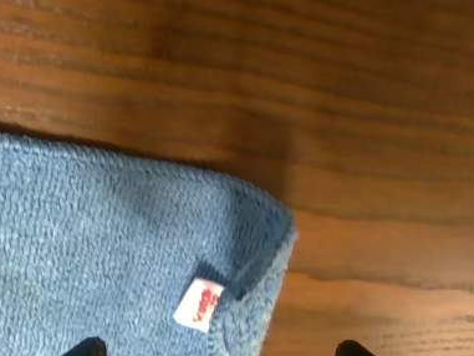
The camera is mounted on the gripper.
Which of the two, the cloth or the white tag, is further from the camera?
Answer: the white tag
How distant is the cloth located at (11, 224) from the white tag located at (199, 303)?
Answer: about 0.067 meters
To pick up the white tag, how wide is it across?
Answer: about 0.013 meters
